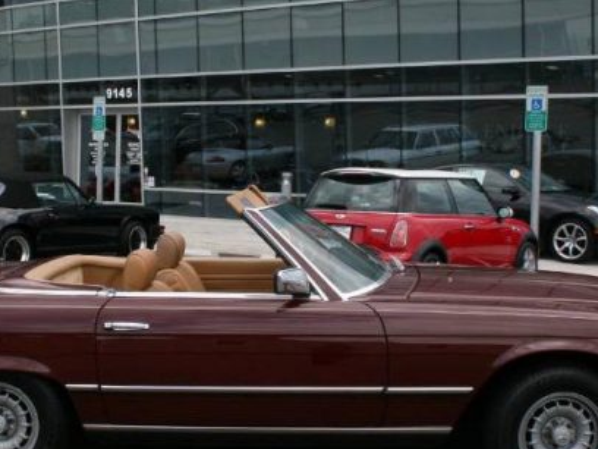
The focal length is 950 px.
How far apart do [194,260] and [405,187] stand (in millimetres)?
4763

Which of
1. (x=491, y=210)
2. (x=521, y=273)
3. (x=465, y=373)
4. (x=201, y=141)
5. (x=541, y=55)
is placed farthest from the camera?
(x=201, y=141)

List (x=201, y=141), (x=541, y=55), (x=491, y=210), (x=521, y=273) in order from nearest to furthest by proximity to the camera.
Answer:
1. (x=521, y=273)
2. (x=491, y=210)
3. (x=541, y=55)
4. (x=201, y=141)

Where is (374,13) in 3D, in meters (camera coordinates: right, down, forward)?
(1.51, -4.23, 19.11)

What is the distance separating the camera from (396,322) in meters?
4.43

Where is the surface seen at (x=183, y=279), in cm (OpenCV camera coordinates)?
(-61, 29, 500)

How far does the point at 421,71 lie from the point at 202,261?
541 inches

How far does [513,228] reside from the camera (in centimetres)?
1072

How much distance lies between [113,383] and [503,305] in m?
1.87

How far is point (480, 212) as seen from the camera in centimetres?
1035

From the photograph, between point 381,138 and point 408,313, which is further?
point 381,138

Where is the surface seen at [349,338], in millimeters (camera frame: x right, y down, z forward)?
(230, 519, 4380)

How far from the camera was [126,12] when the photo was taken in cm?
2265

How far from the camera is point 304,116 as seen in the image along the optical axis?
20066 mm

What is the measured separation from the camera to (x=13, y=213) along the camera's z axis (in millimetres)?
12538

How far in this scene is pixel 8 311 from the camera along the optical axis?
176 inches

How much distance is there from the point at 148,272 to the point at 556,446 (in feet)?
6.96

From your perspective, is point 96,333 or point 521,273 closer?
point 96,333

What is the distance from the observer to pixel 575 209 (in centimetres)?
1421

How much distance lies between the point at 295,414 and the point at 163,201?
18.3 metres

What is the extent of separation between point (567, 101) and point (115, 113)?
36.4ft

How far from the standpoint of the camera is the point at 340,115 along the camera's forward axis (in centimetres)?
1958

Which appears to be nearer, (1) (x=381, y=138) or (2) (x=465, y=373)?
(2) (x=465, y=373)
